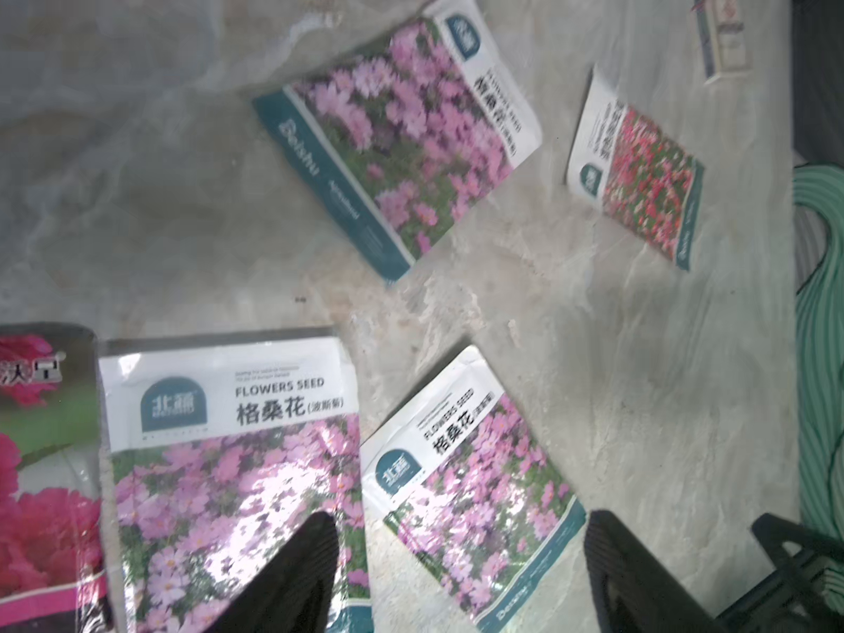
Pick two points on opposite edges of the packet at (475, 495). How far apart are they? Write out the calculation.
Actual span: about 11.0 cm
Edge pixels: (412, 552), (534, 443)
Apparent span = sqrt((534 - 412)^2 + (552 - 443)^2) = 164 px
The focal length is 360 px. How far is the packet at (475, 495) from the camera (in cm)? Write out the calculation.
Depth = focal length * actual span / apparent span = 360 * 11.0 / 164 = 24.1 cm
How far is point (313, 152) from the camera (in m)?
0.21
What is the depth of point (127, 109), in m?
0.17
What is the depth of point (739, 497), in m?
0.42
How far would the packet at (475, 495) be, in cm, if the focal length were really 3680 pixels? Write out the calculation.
Depth = focal length * actual span / apparent span = 3680 * 11.0 / 164 = 246.8 cm
